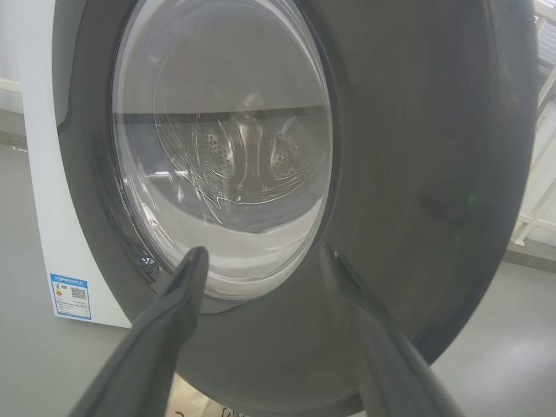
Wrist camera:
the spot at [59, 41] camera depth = 12.6 inches
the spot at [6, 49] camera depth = 43.0 inches
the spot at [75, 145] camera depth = 14.4 inches
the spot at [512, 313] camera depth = 41.6 inches
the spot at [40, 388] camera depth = 17.3 inches
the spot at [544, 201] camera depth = 58.5 inches
